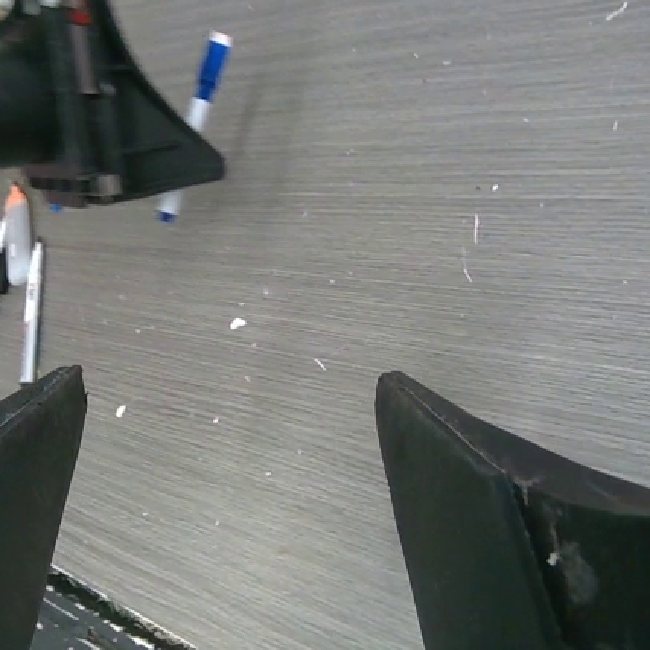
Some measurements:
### When listing objects in order starting from the image's right edge, does the slim white pen @ (34,291) come after or before the gripper?
after

### Suppose someone mistakenly exchanged the positions of the blue-ended pen @ (219,43) and the slim white pen @ (34,291). Would the blue-ended pen @ (219,43) end up on the left or right of the slim white pen @ (34,291) from this camera's view?
left

### With two side-by-side cameras at this spot, which would have the bigger pixel offset between views: the blue-ended pen @ (219,43) or the slim white pen @ (34,291)?
the blue-ended pen

